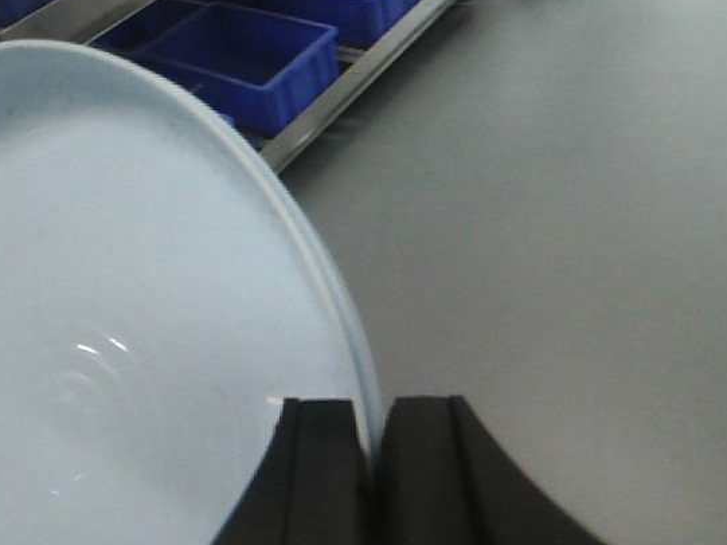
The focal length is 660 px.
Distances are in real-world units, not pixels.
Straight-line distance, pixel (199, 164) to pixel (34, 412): 0.10 m.
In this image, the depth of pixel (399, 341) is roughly 1.38 m.
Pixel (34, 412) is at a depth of 0.20 m.
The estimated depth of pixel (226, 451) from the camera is 0.18 m.
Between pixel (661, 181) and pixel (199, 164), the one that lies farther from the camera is pixel (661, 181).
